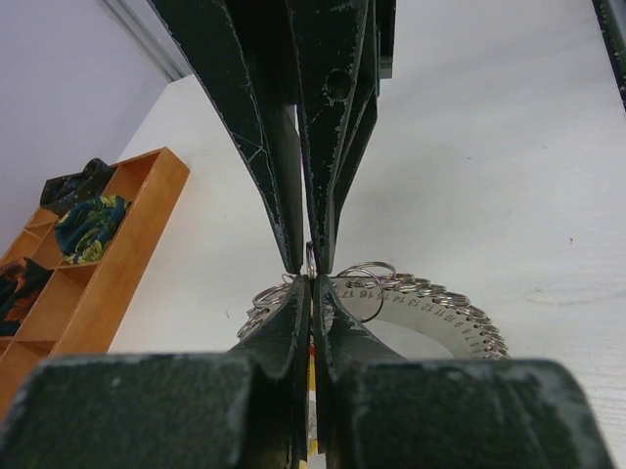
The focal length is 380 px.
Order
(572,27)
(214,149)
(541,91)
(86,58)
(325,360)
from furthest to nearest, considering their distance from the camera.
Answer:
(86,58) → (214,149) → (572,27) → (541,91) → (325,360)

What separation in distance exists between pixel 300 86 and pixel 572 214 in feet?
0.71

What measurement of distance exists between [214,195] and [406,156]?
0.23 metres

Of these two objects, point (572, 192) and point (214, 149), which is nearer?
point (572, 192)

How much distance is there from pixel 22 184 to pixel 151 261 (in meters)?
0.30

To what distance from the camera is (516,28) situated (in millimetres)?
376

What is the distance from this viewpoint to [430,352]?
22.8 cm

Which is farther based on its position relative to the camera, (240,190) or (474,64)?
(240,190)

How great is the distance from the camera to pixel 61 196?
508 mm

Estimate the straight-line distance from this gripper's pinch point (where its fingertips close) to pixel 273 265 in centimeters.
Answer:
19.7

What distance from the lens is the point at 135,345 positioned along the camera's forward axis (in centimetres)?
36.6

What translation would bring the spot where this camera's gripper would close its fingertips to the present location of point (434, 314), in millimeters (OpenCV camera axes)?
(54, 17, 22)

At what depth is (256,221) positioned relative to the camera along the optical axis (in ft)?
1.27

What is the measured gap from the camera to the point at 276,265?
1.119ft

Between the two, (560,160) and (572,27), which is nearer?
(560,160)

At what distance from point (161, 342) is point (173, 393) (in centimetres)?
35.7

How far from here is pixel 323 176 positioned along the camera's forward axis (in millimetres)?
130

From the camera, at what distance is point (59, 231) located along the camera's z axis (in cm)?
43.2

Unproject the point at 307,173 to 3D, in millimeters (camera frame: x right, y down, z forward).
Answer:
(-4, -20, 130)

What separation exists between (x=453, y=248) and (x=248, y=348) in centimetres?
21.9

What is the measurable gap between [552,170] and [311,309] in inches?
9.42

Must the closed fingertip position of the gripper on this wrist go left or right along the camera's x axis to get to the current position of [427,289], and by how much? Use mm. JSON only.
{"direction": "right", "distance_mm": 47}

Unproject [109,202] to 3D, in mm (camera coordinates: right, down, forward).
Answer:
(-243, -36, 439)

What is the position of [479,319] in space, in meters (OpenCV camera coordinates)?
(0.072, 0.038, 0.171)

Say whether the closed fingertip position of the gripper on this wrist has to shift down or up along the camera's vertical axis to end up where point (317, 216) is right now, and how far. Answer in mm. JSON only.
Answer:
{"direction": "up", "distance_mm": 26}

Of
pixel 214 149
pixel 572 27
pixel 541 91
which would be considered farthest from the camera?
pixel 214 149

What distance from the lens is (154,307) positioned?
0.39 meters
